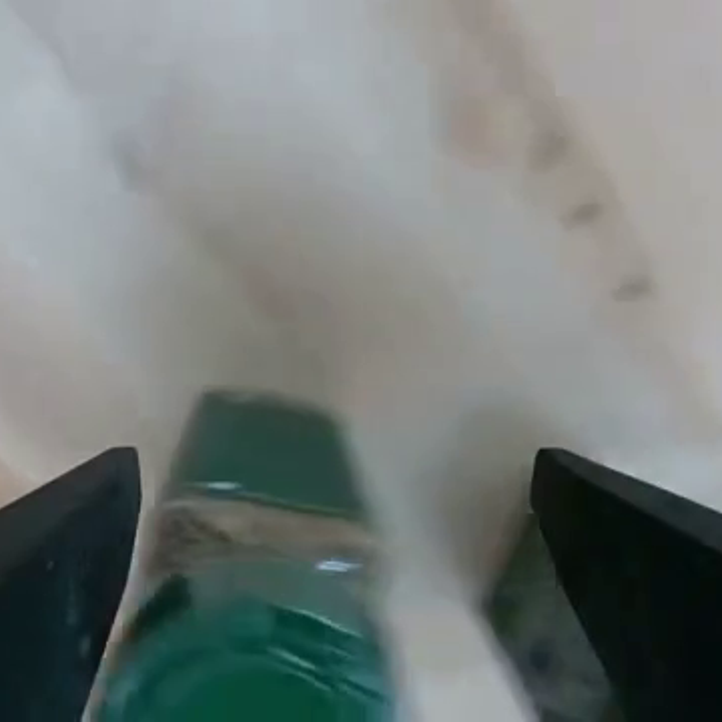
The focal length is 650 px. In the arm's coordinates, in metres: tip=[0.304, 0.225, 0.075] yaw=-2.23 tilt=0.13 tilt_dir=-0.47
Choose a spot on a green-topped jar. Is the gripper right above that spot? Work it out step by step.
Green-topped jar: at (263, 572)
Where the gripper would land: (322, 360)
Offset right in the picture ≈ -0.013 m
Offset up in the picture ≈ -0.011 m
Picture right, in the arm's axes = (cos(yaw), sin(yaw)) = (cos(-2.23), sin(-2.23)) = (-0.612, -0.790)
Picture up, in the arm's axes = (-sin(yaw), cos(yaw)) = (0.790, -0.612)
Move = offset right * picture right + offset up * picture up = -0.013 * (-0.612, -0.790) + (-0.011) * (0.790, -0.612) = (-0.001, 0.017) m
New position = tip + move = (0.304, 0.225) + (-0.001, 0.017) = (0.303, 0.242) m
Length of the move = sqrt((-0.001)^2 + 0.017^2) = 0.017 m
Lined up (within 0.02 m)? 0.017 < 0.02, so yes
